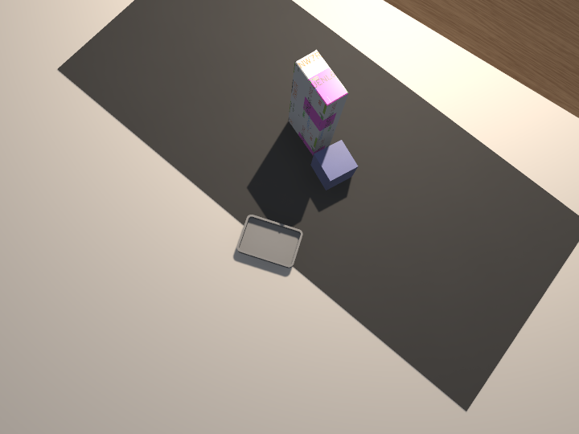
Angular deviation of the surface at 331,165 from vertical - 90 degrees
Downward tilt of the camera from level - 77 degrees
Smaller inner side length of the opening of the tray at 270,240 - 41 mm
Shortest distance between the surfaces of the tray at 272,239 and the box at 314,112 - 96 mm
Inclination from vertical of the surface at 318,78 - 90 degrees
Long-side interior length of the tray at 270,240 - 63 mm
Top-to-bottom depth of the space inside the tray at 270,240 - 8 mm
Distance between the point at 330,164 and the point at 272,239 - 109 mm
